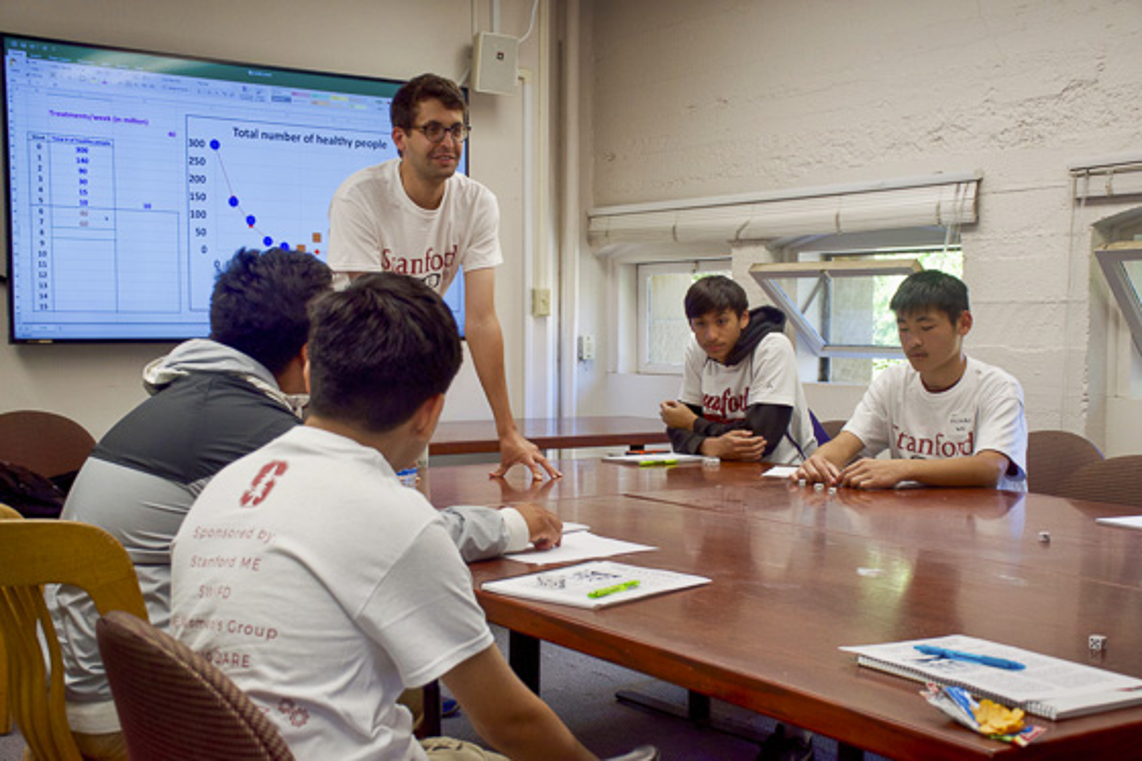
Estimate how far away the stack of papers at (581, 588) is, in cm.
156.2
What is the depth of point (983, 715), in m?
0.998
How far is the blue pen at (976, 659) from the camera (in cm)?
117.9
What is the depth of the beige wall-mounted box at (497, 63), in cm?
470.3
